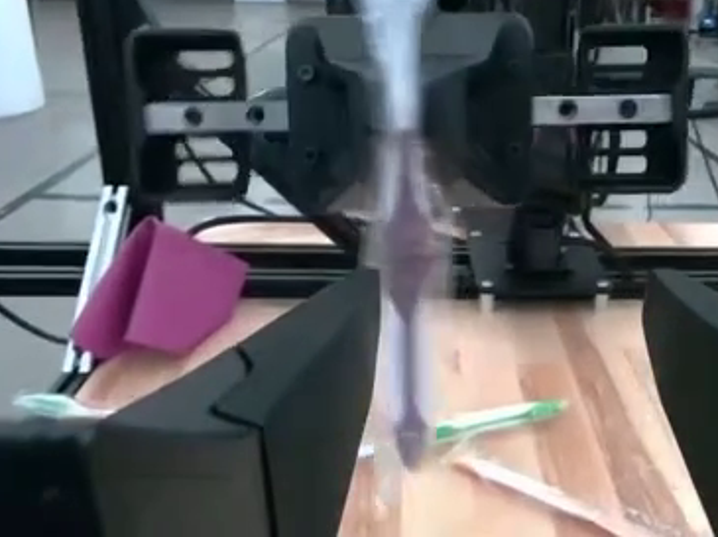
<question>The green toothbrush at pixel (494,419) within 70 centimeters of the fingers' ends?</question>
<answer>Yes</answer>
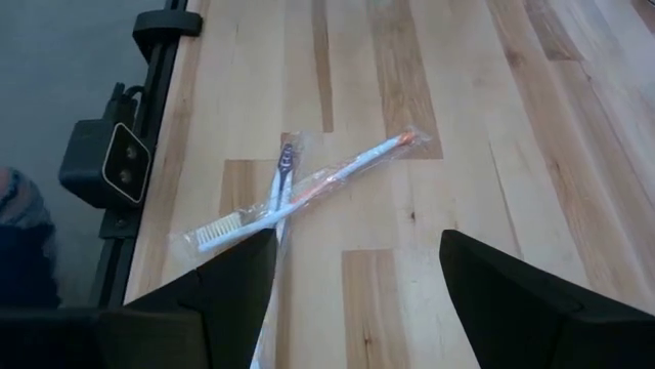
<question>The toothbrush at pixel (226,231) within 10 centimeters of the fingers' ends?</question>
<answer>No</answer>
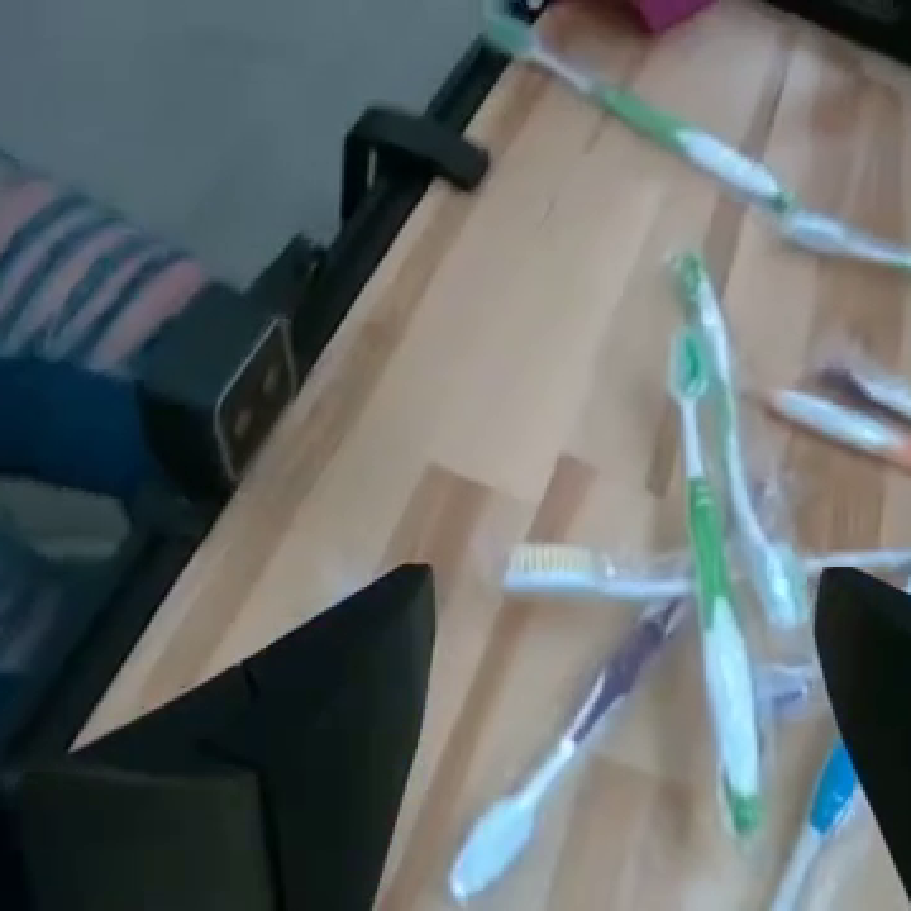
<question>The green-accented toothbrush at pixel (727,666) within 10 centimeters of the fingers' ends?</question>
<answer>No</answer>
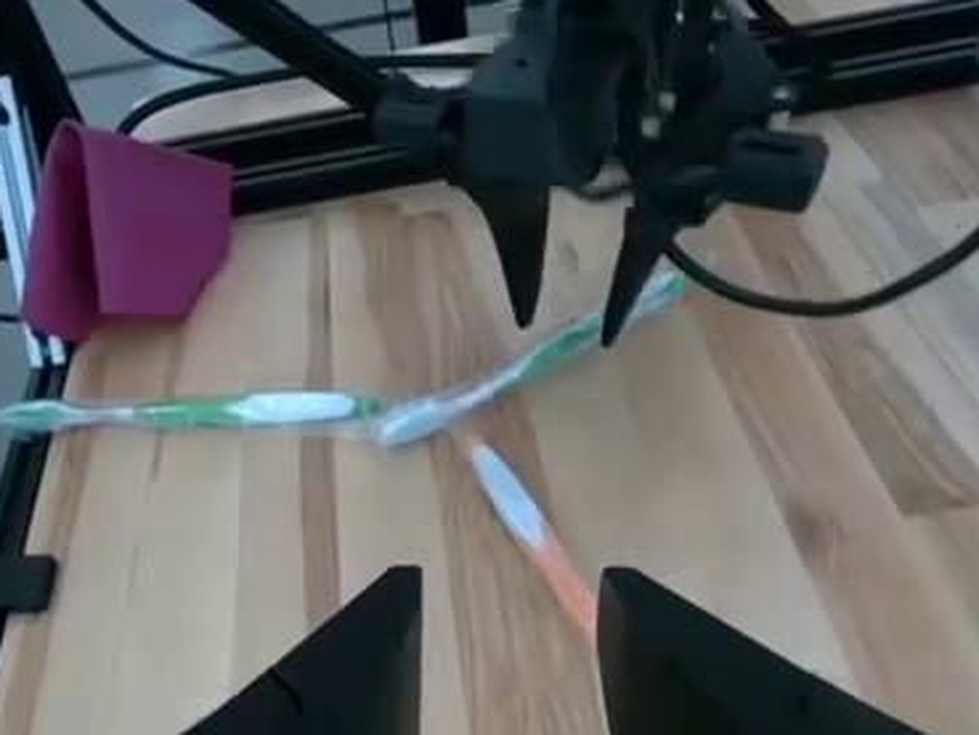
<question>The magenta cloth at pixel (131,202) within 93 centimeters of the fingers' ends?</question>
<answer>Yes</answer>
